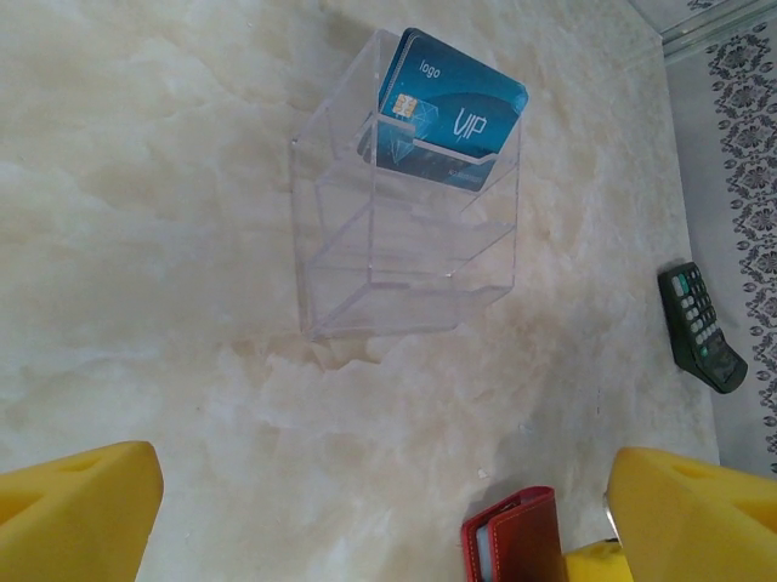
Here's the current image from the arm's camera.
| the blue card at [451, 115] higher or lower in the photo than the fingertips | Higher. |
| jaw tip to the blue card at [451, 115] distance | 17.6 centimetres. |
